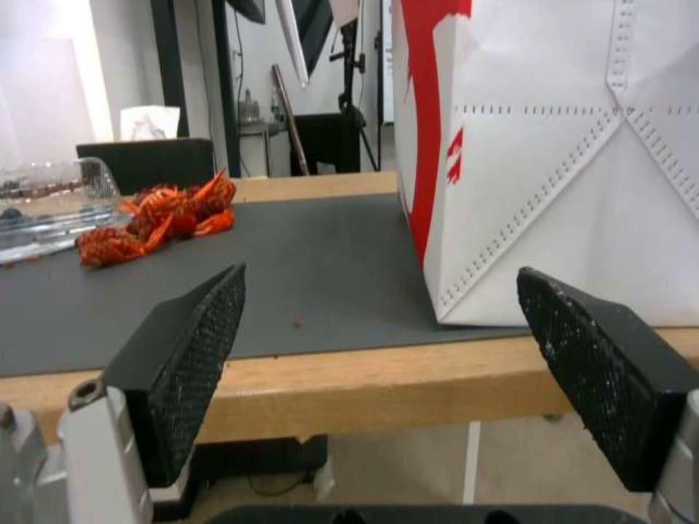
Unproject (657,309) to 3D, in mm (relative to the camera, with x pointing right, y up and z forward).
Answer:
(169, -20, 195)

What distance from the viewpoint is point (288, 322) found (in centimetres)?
23.8

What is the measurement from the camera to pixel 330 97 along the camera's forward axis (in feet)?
8.82

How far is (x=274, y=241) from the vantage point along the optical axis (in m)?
0.40

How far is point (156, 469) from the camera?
0.08 m

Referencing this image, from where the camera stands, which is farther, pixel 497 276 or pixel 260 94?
pixel 260 94

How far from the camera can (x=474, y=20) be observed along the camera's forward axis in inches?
6.55

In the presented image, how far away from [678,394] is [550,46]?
13.9 centimetres

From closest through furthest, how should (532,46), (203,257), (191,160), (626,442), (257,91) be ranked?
(626,442)
(532,46)
(203,257)
(191,160)
(257,91)

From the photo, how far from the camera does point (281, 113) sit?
8.688ft

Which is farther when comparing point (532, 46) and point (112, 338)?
point (112, 338)

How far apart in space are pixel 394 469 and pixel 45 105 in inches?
47.39

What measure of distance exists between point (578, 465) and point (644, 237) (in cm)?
127.5

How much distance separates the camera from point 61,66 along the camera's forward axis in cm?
71.9

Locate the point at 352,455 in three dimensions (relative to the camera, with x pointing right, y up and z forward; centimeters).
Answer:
(-0.2, -51.3, 124.7)

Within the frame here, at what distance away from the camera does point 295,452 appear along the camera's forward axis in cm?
118.0

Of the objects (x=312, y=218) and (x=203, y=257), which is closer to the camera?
(x=203, y=257)

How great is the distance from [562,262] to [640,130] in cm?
5.9

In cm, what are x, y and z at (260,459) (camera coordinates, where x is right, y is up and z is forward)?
(-31.0, -49.7, 118.3)

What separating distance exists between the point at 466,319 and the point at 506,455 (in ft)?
3.96

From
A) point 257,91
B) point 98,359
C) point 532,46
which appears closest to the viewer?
point 532,46

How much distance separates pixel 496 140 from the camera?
180 mm

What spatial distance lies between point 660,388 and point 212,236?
0.43 metres
